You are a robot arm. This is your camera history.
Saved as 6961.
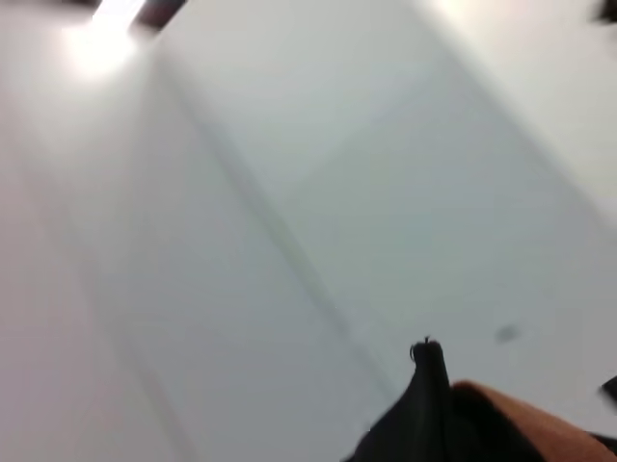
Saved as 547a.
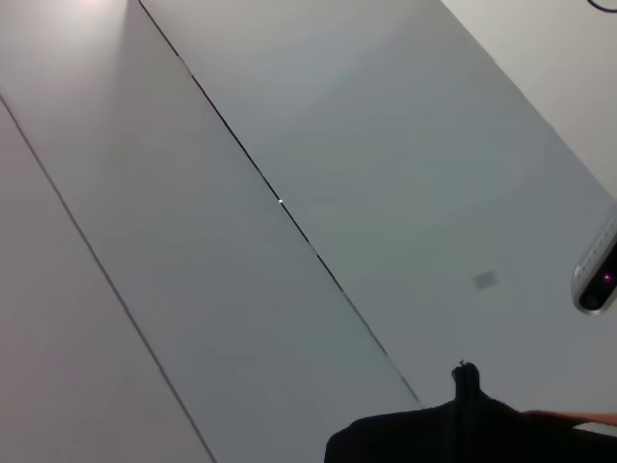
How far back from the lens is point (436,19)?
Somewhere near 89.4 centimeters.
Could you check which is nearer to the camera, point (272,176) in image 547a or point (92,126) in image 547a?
Going with point (92,126) in image 547a.
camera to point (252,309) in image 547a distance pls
The depth is 82.0 centimeters.
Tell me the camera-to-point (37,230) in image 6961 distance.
Close to 64.4 centimeters.
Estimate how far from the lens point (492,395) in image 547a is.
I'd say 86.2 centimeters.
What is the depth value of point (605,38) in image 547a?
It's about 160.9 centimeters away.
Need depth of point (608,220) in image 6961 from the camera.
Looks like 81.9 centimeters.
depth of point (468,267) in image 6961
88.6 centimeters from the camera.
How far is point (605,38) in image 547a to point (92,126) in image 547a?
Best guess: 142.0 centimeters.
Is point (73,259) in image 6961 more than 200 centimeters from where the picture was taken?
no
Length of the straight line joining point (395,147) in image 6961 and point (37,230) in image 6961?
Just about 54.6 centimeters.
